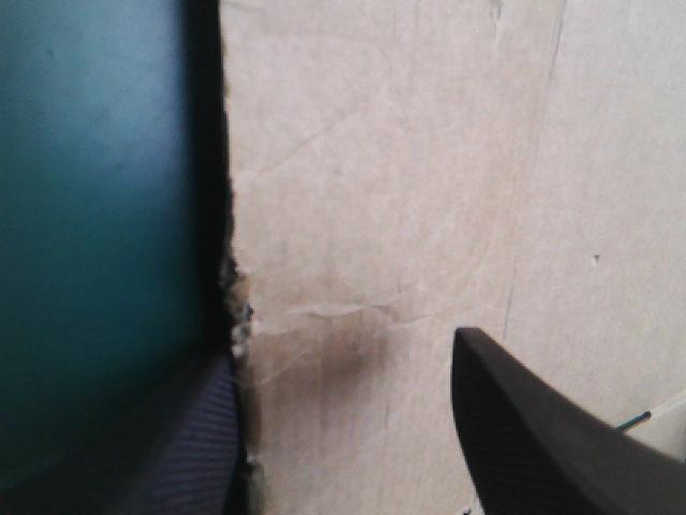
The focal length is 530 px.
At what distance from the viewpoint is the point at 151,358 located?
0.345 ft

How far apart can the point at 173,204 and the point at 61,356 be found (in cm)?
3.4

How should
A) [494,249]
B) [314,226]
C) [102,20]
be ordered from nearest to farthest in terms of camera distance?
[102,20], [314,226], [494,249]

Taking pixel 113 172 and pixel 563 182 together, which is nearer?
pixel 113 172

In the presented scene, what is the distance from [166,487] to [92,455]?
0.011 meters

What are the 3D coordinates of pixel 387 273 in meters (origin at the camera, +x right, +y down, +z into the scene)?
(0.012, 0.010, 0.132)

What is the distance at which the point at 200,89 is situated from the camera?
9.3cm

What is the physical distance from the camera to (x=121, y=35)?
0.084 m

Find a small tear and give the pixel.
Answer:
(238,311)

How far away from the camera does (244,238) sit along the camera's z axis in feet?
0.346

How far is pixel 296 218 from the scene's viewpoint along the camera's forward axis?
11.1cm

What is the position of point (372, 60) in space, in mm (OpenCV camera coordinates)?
(7, -35, 110)

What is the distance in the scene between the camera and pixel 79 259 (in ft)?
0.302

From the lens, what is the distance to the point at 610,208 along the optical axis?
0.182 metres

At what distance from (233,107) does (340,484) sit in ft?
0.350

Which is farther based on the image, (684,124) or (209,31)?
(684,124)

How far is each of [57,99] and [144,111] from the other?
0.042ft

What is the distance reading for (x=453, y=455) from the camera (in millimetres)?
177
